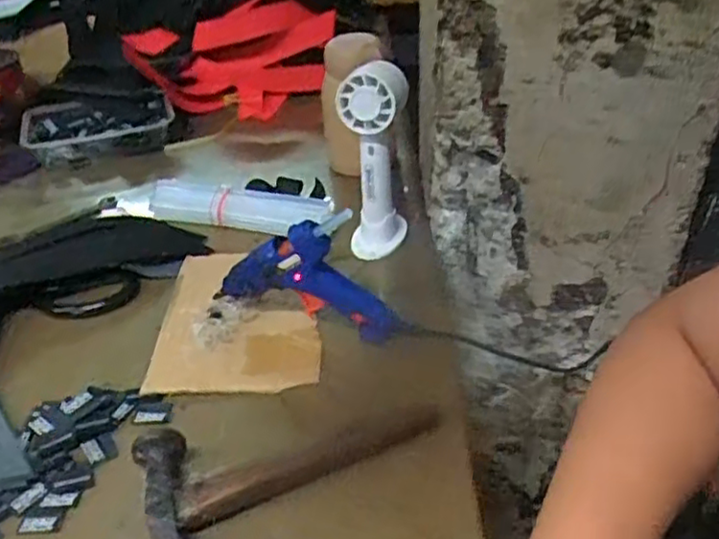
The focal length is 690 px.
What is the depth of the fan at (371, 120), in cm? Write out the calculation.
Edge pixels: (372, 61), (370, 261)
Physical span ≈ 17.5 cm
Apparent span = √((372 - 370)² + (261 - 61)²) = 200 px
Depth = focal length × physical span / apparent span = 690 × 17.5 / 200 = 60.4 cm
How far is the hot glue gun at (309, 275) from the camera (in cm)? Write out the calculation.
Edge pixels: (215, 295), (377, 297)
Physical span ≈ 12.1 cm
Apparent span = √((377 - 215)² + (297 - 295)²) = 162 px
Depth = focal length × physical span / apparent span = 690 × 12.1 / 162 = 51.5 cm
